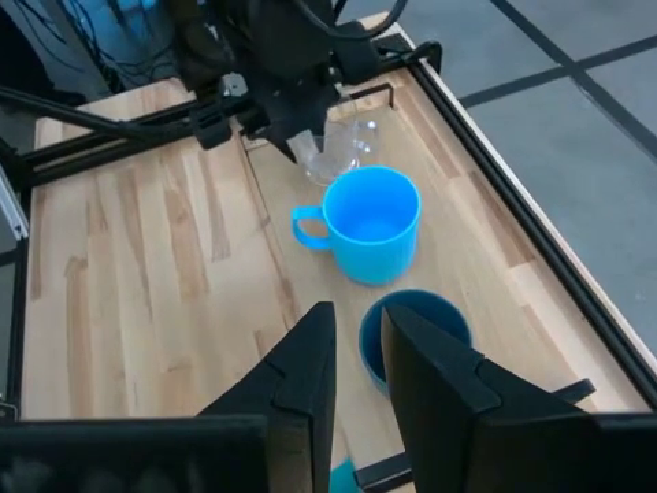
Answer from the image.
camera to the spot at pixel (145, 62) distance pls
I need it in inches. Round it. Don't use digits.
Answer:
Seventy-six inches.
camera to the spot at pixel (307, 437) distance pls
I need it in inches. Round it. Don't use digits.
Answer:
Two inches.
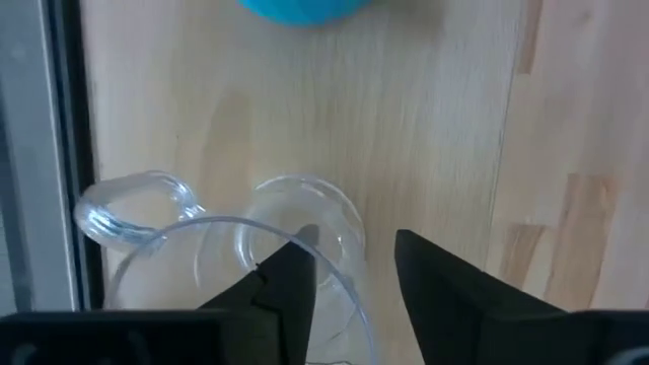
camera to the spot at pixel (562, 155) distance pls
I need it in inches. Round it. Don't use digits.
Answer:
Twelve inches.
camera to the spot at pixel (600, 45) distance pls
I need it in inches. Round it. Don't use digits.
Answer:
Eleven inches.
